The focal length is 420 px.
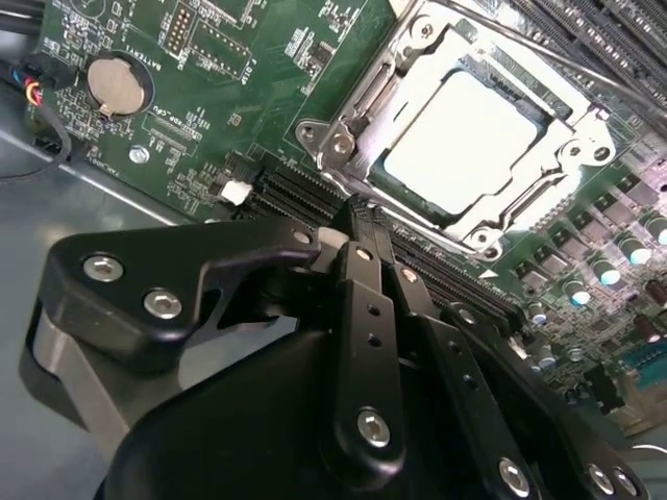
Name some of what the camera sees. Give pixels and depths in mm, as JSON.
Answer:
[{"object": "cpu cover", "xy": [349, 125], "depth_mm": 148}, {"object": "green motherboard", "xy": [210, 94], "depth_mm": 150}]

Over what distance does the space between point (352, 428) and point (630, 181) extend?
6.03 inches

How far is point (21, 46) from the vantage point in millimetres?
160

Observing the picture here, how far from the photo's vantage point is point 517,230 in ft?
0.569

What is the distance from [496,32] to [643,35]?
0.045m

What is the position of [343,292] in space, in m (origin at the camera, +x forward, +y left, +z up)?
(0.096, -0.003, -0.010)

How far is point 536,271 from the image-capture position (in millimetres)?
177

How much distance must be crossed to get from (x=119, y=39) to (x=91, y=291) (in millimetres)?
116

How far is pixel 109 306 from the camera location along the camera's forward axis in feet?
0.211

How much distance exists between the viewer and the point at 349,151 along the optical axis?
0.153m

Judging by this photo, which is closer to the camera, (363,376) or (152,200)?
(363,376)

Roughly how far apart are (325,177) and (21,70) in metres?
0.108

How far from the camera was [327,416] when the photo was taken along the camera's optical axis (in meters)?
0.064

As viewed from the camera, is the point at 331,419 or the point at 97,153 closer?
the point at 331,419

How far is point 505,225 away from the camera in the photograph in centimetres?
16.7

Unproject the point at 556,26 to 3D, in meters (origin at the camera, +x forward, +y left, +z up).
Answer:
(0.128, -0.070, 0.070)

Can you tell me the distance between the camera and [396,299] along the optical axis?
0.371 ft

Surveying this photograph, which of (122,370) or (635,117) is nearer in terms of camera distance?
(122,370)
